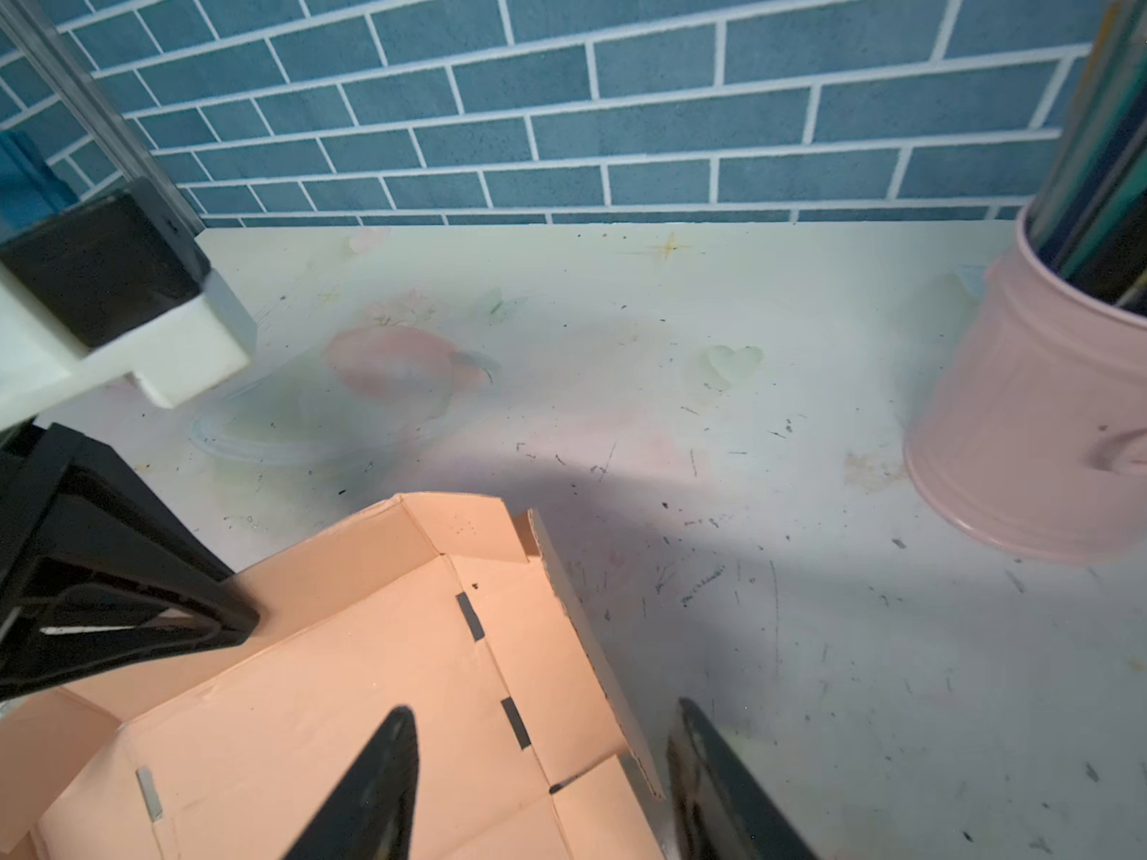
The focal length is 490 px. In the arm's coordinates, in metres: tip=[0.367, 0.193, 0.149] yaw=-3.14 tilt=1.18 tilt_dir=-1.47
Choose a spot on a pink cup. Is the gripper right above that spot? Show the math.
Pink cup: pixel (1061, 437)
Going straight down, the gripper lands at: (605, 805)
Gap right in the picture ≈ 0.178 m
Gap up in the picture ≈ 0.091 m
Picture right, in the arm's axes = (cos(yaw), sin(yaw)) = (cos(-3.14), sin(-3.14)) = (-1.000, -0.002)
Picture up, in the arm's axes = (-sin(yaw), cos(yaw)) = (0.002, -1.000)
Move = gap right × picture right + gap up × picture up = 0.178 × (-1.000, -0.002) + 0.091 × (0.002, -1.000) = (-0.178, -0.091) m
Goal = tip + move = (0.367, 0.193) + (-0.178, -0.091) = (0.189, 0.102) m
Distance to move = √((-0.178)² + (-0.091)²) = 0.200 m
Lined up (within 0.02 m)? 0.200 ≥ 0.02, so no
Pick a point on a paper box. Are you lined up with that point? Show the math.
Paper box: pixel (420, 607)
Going straight down, the gripper lands at: (605, 805)
Gap right in the picture ≈ -0.071 m
Gap up in the picture ≈ 0.066 m
Picture right, in the arm's axes = (cos(yaw), sin(yaw)) = (cos(-3.14), sin(-3.14)) = (-1.000, -0.002)
Picture up, in the arm's axes = (-sin(yaw), cos(yaw)) = (0.002, -1.000)
Move = gap right × picture right + gap up × picture up = -0.071 × (-1.000, -0.002) + 0.066 × (0.002, -1.000) = (0.071, -0.066) m
Goal = tip + move = (0.367, 0.193) + (0.071, -0.066) = (0.438, 0.127) m
Distance to move = √(0.071² + (-0.066)²) = 0.097 m
Lined up (within 0.02 m)? 0.097 ≥ 0.02, so no
